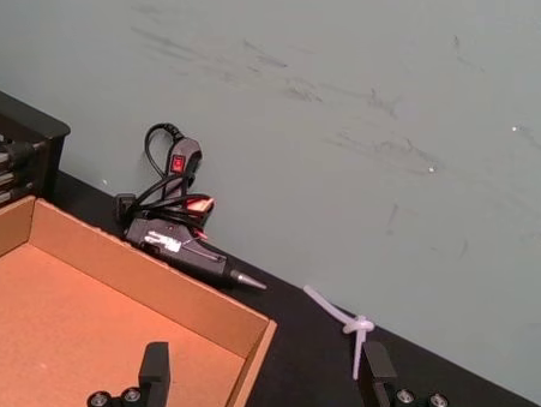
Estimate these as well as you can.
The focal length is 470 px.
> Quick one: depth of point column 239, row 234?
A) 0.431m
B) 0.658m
A
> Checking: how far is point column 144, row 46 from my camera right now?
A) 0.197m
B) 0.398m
B
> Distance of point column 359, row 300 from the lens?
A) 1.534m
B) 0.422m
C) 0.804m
B
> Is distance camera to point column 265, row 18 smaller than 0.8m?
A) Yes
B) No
A
